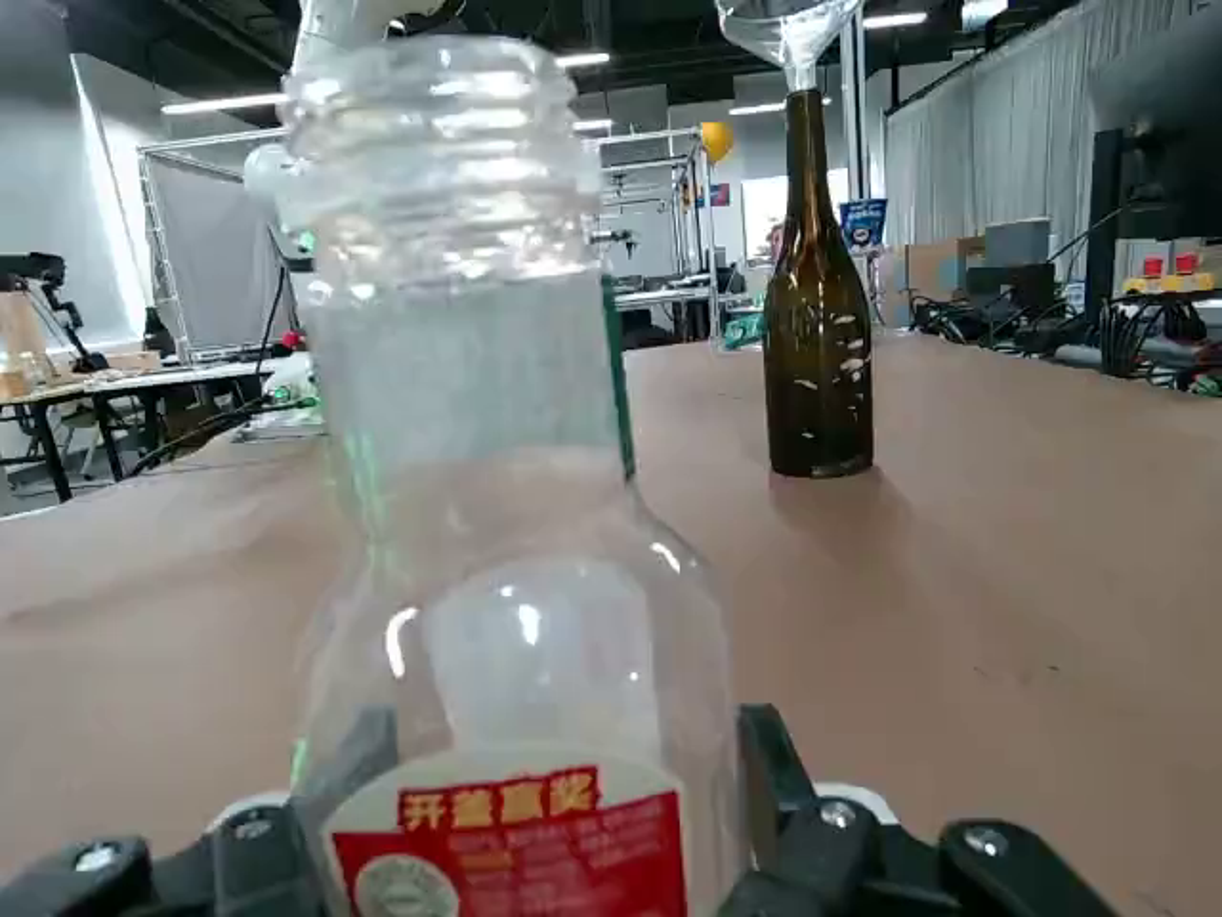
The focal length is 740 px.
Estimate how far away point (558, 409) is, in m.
0.11
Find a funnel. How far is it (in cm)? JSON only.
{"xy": [787, 33], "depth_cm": 53.4}
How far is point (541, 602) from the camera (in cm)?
10.7
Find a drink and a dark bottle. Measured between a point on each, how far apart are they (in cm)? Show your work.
Drink: at (527, 635), depth: about 10.4 cm
Dark bottle: at (816, 342), depth: about 57.4 cm
Offset in the image plane: about 20.6 cm
Depth offset = 57.4 - 10.4 = 47.0 cm
Total distance = sqrt(offset in the image plane^2 + depth offset^2) = sqrt(20.6^2 + 47.0^2) = 51.3 cm
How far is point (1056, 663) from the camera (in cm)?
30.4
